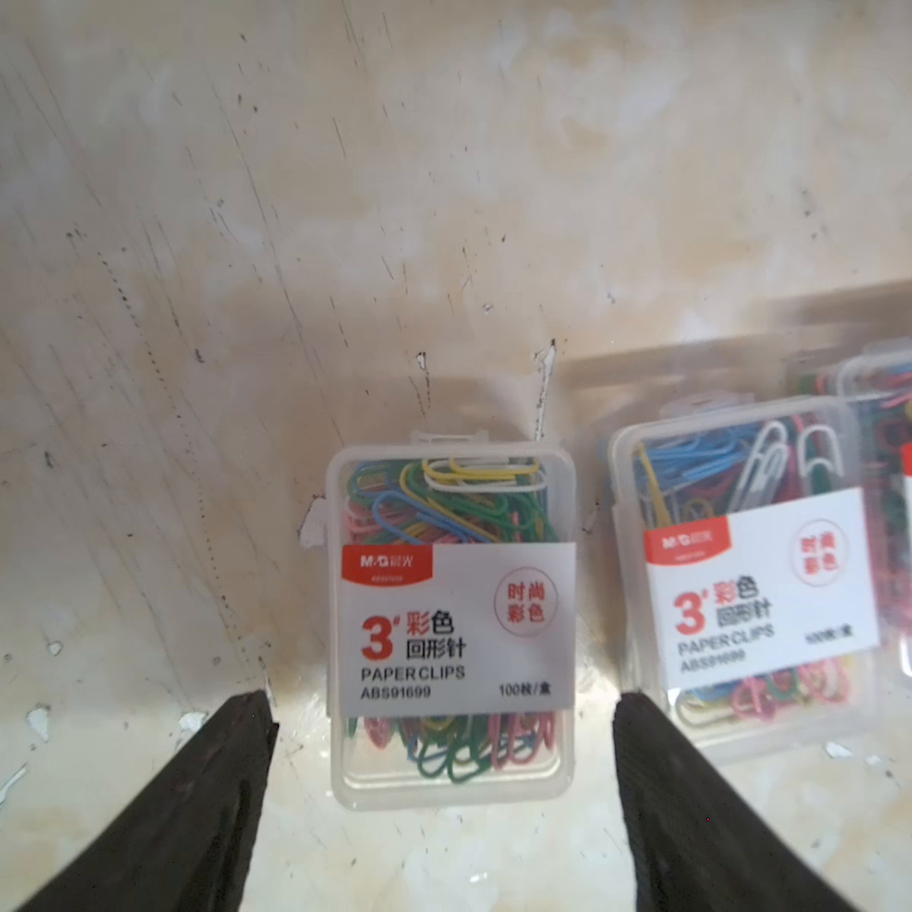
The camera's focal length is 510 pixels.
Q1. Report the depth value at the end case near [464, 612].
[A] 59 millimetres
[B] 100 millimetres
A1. B

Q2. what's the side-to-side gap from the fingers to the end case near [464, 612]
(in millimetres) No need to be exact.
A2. Right by 7 millimetres.

